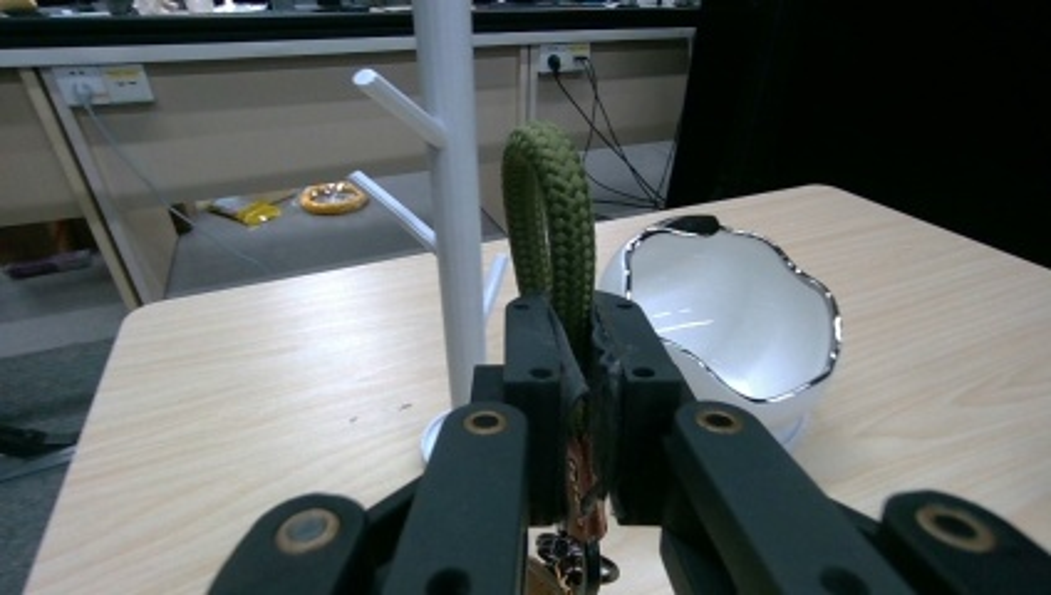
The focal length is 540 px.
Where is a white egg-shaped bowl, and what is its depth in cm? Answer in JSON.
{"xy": [729, 308], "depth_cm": 35.2}
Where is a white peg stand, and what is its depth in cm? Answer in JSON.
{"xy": [449, 187], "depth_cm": 21.2}
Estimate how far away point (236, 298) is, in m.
0.454
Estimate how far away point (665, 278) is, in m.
0.341
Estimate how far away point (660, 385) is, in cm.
7.7
